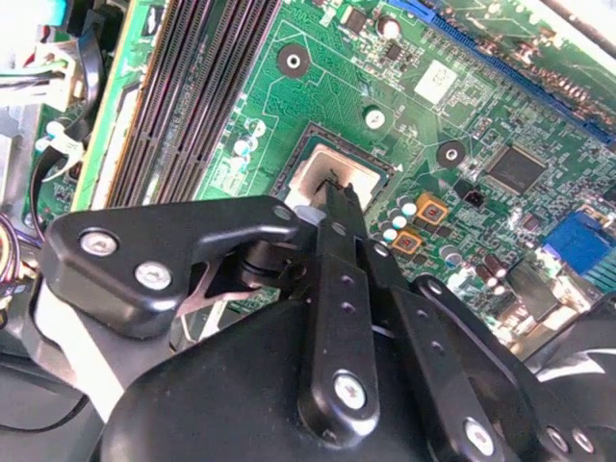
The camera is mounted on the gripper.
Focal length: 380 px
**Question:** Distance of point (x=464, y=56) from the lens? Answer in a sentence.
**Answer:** Point (x=464, y=56) lies at roughly 14.2 cm from the camera.

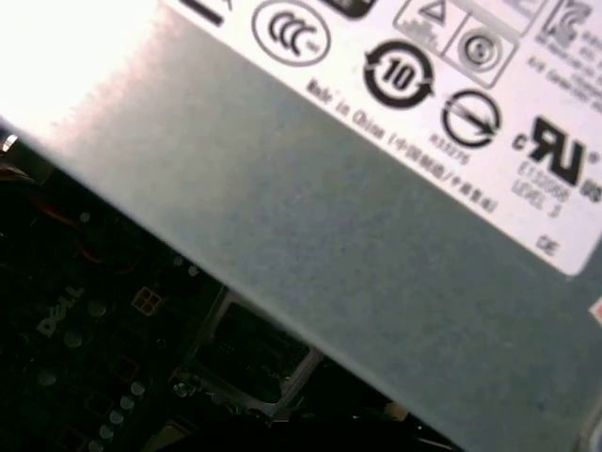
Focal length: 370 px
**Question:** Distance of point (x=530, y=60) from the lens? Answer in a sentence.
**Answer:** Point (x=530, y=60) lies at roughly 3.7 cm from the camera.

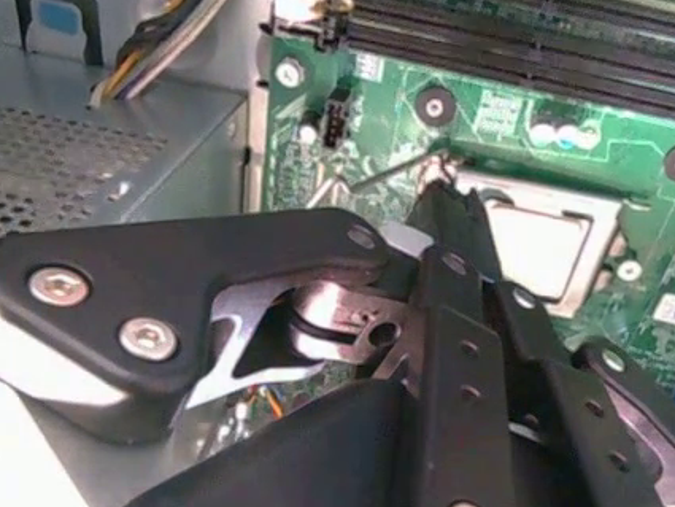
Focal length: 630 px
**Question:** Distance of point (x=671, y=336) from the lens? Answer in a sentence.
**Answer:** Point (x=671, y=336) lies at roughly 21.0 cm from the camera.

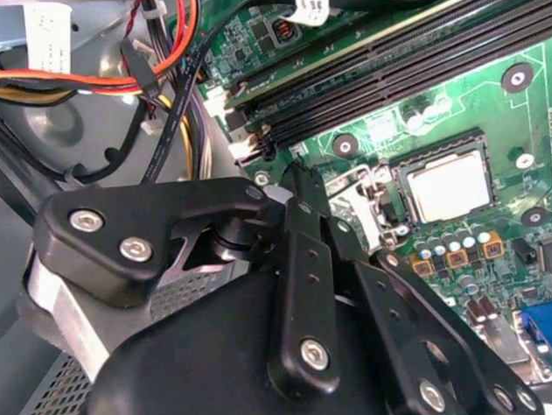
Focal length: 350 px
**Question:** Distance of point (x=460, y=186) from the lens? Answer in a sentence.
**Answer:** Point (x=460, y=186) lies at roughly 16.4 cm from the camera.

